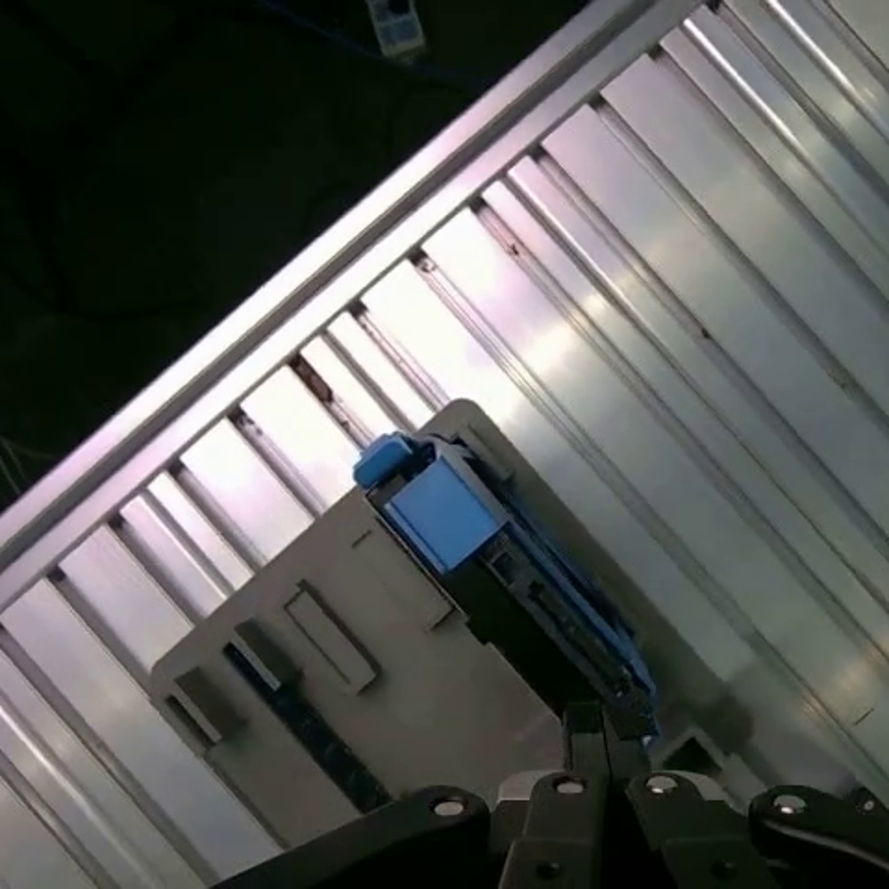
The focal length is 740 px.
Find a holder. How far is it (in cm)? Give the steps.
Location: (338, 647)
Edges: (289, 598), (364, 687)
Span in pixels = √((364 − 289)² + (687 − 598)²) = 116 px
True span ≈ 5.5 cm
Depth = focal length × true span ÷ span in pixels = 740 × 5.5 ÷ 116 = 35.1 cm
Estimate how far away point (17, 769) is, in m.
0.36
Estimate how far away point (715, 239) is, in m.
0.37
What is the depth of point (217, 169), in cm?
118.7
